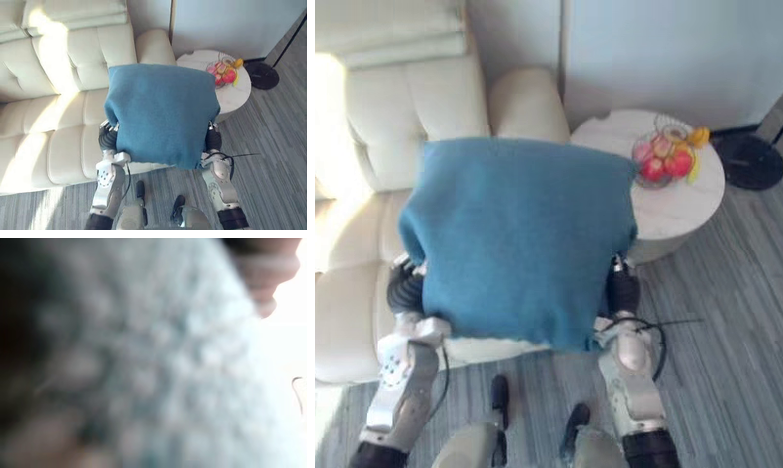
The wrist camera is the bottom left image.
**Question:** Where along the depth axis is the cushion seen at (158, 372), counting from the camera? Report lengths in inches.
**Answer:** About 2.4 inches.

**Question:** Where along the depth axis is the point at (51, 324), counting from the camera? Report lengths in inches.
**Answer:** About 2.1 inches.

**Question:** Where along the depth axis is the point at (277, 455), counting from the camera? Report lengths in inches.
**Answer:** About 2.7 inches.

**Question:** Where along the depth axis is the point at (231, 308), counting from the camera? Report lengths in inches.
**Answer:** About 2.7 inches.

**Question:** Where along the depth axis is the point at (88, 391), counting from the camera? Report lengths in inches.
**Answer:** About 2.1 inches.

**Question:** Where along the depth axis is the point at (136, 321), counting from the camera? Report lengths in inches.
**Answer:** About 1.8 inches.

